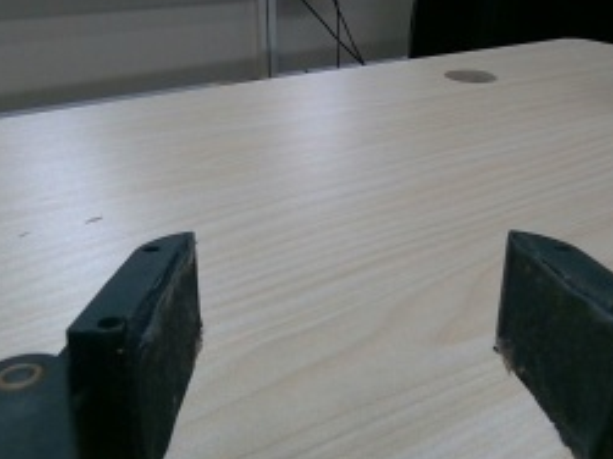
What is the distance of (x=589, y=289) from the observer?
0.248 feet

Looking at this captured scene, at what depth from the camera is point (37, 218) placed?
268mm

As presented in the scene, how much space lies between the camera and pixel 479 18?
4.515ft

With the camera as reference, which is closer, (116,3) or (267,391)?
(267,391)

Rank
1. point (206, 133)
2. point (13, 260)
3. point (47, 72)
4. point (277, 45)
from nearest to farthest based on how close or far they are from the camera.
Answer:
point (13, 260) < point (206, 133) < point (47, 72) < point (277, 45)

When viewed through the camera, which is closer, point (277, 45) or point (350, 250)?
point (350, 250)

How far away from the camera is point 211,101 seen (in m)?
0.437

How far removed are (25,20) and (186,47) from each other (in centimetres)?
41.5

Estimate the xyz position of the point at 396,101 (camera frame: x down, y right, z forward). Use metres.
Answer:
(-0.105, 0.074, 0.434)

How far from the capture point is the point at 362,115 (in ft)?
1.321

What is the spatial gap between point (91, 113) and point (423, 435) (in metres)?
0.358

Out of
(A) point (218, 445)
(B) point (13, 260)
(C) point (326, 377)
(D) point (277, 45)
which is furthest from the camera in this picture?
(D) point (277, 45)

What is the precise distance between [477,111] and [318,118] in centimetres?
12.6

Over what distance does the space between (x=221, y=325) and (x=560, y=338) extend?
0.138m

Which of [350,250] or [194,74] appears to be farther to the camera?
[194,74]

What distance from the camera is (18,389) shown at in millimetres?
64

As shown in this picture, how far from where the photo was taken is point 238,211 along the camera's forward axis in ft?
0.898

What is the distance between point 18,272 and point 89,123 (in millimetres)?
194

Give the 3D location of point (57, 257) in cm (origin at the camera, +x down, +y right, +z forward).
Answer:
(1.3, -11.1, 23.7)

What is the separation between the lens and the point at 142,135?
1.205 ft

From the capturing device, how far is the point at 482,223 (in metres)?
0.261

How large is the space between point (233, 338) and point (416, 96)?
317mm

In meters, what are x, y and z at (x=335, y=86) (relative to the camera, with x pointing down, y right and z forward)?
(-0.128, 0.026, 0.474)
